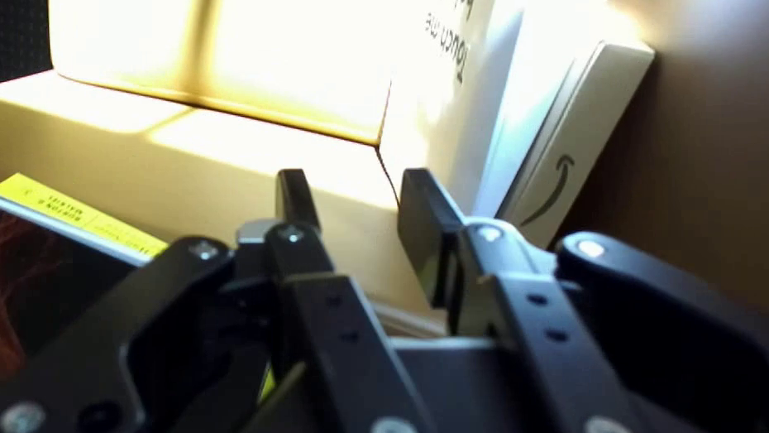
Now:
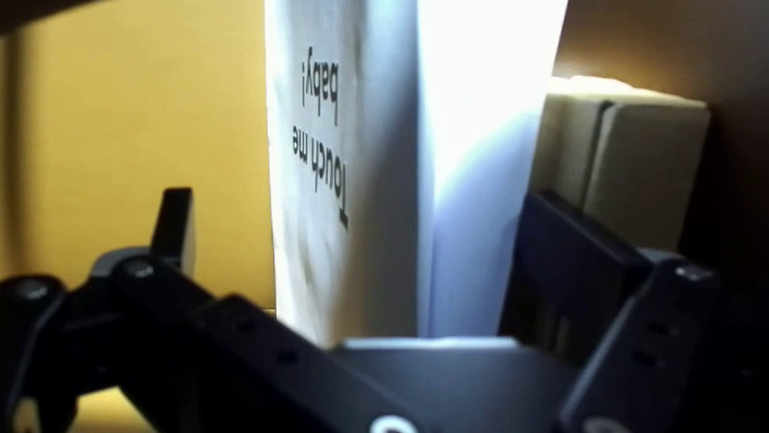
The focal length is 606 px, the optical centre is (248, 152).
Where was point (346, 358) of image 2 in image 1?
on the gripper
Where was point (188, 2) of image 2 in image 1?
out of view
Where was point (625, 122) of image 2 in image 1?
[610, 53]
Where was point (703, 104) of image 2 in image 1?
[652, 51]
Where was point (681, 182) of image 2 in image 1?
[628, 89]
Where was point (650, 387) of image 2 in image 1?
on the gripper
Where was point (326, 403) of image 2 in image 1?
on the gripper
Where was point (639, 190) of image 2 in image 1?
[606, 88]
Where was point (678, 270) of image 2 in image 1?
on the gripper
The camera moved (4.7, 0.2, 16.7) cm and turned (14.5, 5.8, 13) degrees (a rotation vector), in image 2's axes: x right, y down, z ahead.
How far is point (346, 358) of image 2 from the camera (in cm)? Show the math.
In image 1: it moves with the camera, so can't triangulate
Depth by eye ≈ 9.4 cm
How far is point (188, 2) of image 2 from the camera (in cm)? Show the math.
In image 1: out of view, so can't triangulate
Depth by eye ≈ 36.5 cm
